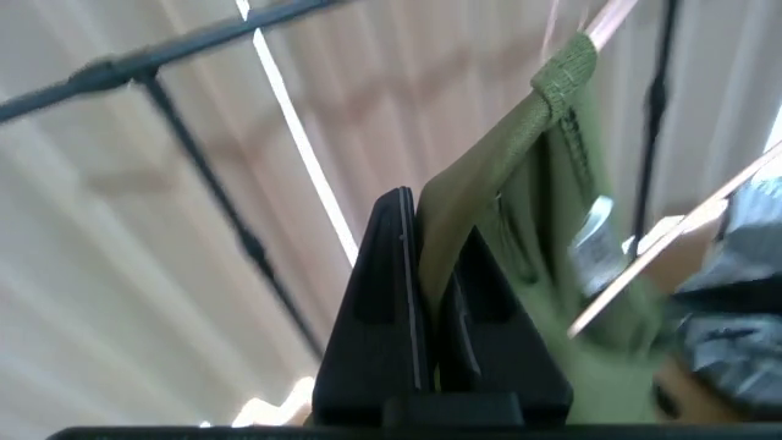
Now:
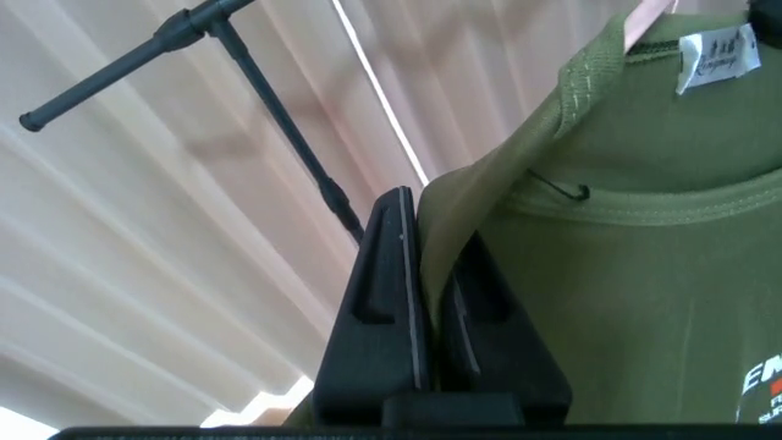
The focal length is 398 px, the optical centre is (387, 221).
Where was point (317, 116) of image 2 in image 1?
[237, 161]
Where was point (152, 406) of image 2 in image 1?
out of view
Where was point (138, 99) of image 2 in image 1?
[33, 130]
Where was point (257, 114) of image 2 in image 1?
[171, 153]
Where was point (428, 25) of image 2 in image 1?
[350, 86]
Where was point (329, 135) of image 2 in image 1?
[248, 179]
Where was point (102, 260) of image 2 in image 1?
out of view
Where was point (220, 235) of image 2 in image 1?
[119, 276]
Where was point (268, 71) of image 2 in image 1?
[188, 114]
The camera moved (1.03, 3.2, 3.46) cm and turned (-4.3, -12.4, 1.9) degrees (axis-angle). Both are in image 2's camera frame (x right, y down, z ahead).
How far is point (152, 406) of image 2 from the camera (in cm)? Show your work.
Match in image 1: out of view, so can't triangulate
Depth: about 122.7 cm
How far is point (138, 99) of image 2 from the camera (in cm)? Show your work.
Match in image 1: (33, 130)
Lens distortion: small
Without the rotation = (33, 130) rotated by (4.3, 12.4, -1.9) degrees = (157, 123)
Shift in y = 123 - 99 = 24 px
Pixels from centre = 123 - 221 = -98 px
Depth = (focal length * move down - pixels from centre * move ahead) / shift = (398 * 3.2 - (-98) * 3.46) / 24 = (1273.6 - (-339.08)) / 24 = 1612.68 / 24 = 67.2 cm
